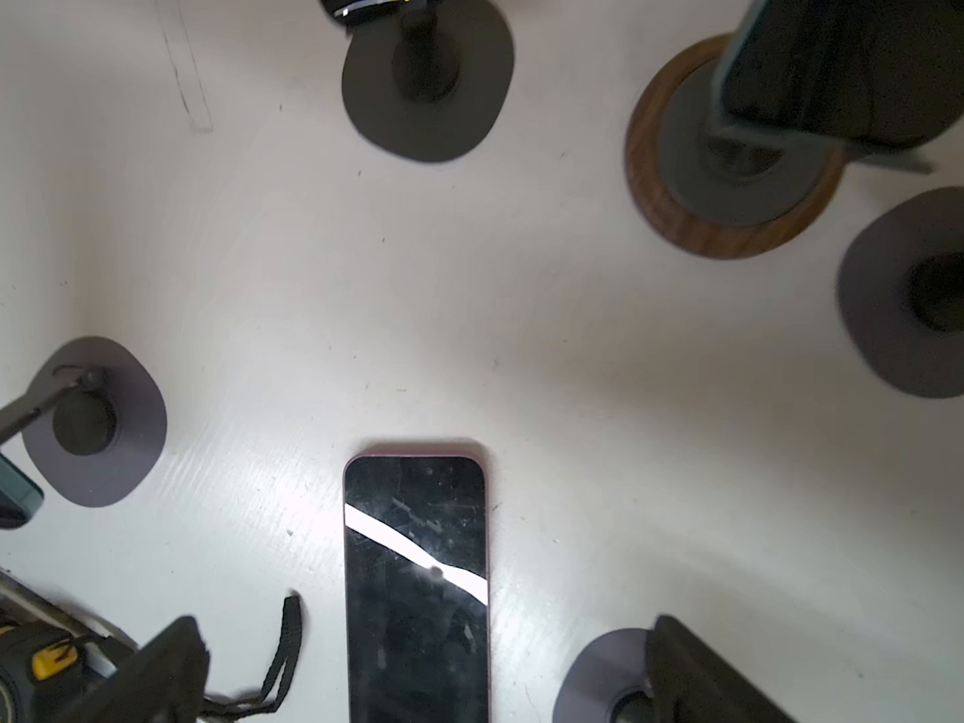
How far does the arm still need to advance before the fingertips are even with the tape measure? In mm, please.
About 69 mm, forward only.

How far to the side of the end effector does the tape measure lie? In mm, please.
It's 195 mm left.

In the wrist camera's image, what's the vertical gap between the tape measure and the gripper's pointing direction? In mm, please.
I'd say 114 mm down.

